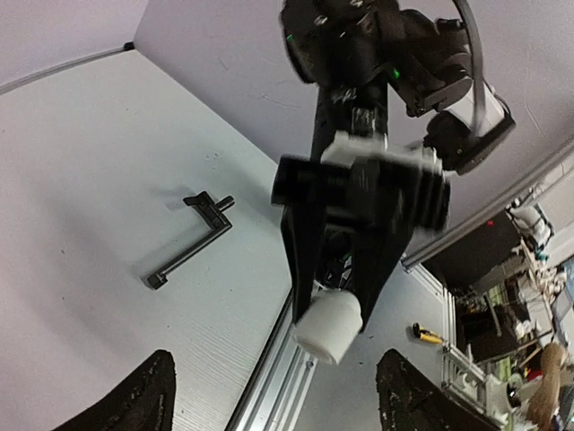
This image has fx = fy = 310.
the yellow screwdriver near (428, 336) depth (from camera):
69.2 centimetres.
